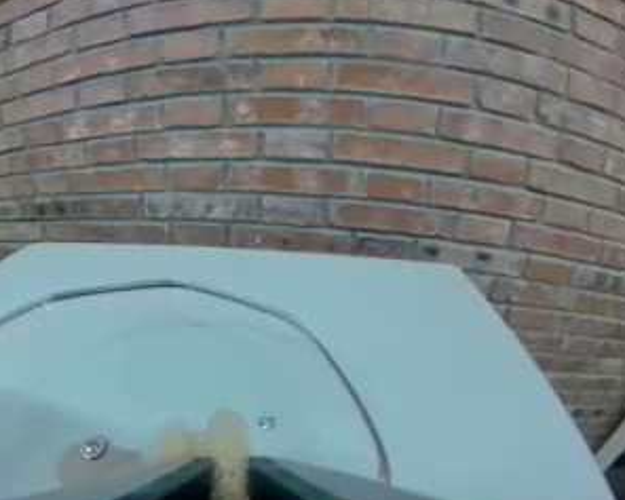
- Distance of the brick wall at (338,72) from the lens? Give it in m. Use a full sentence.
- The camera is separated from the brick wall at (338,72) by 0.51 m.
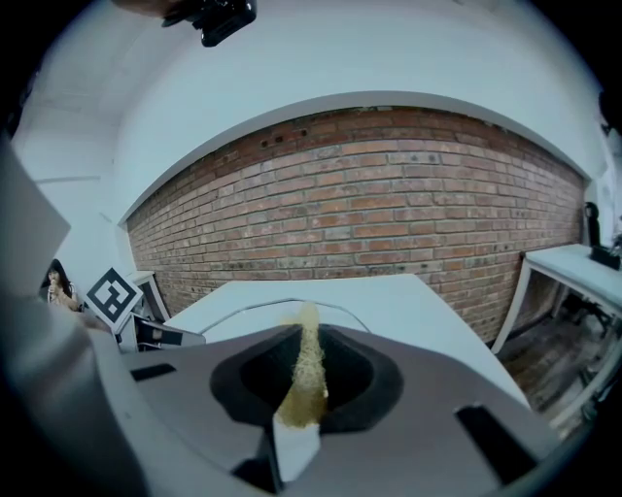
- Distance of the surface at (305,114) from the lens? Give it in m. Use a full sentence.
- The camera is separated from the surface at (305,114) by 0.47 m.
